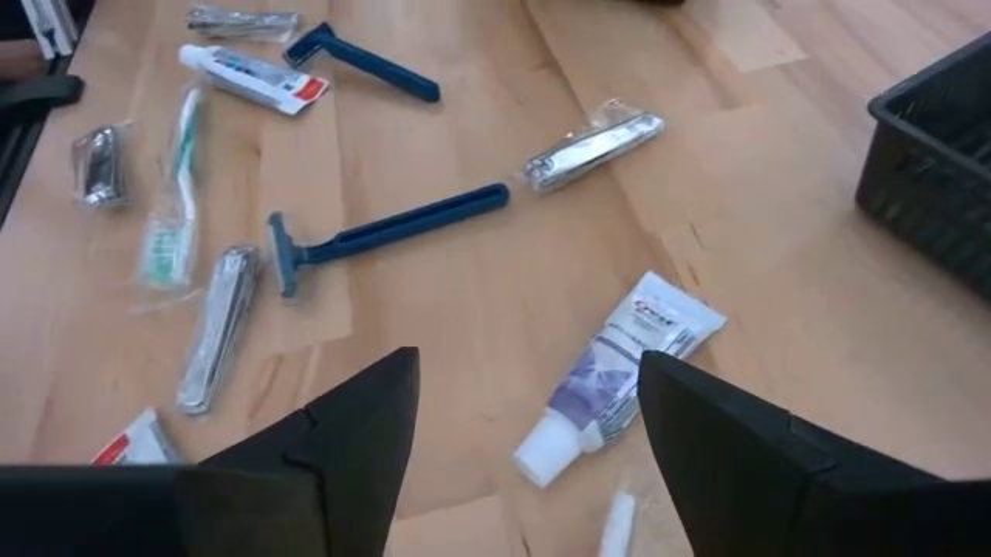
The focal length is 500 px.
Q1. Ignoring left-right and up-down, how far ahead of the fingers along the gripper's pointing direction is the blue razor seen at <483, 200>? Round it. Answer in a sentence.
A1. Measured along the approach axis, the fingertips are short of the blue razor seen at <483, 200> by 14 centimeters.

Q2. For the next grasp on the blue razor seen at <483, 200>, shift left or shift right? Answer in a sentence.
A2. To grasp the blue razor seen at <483, 200>, the jaws have to slide left.

Q3. Please say distance from gripper finger tip until the soft toothpaste tube seen at <661, 322>. Round it. Answer in a sentence.
A3. The soft toothpaste tube seen at <661, 322> lies roughly 10 centimeters from the fingertips.

Q4. displacement to the white toothpaste tube seen at <242, 75>, fingertip origin, gripper axes
Round it. Answer in a sentence.
A4. Expressed in the hand's own frame, the displacement to the white toothpaste tube seen at <242, 75> is 16 centimeters to the left, 7 centimeters up and 24 centimeters forward.

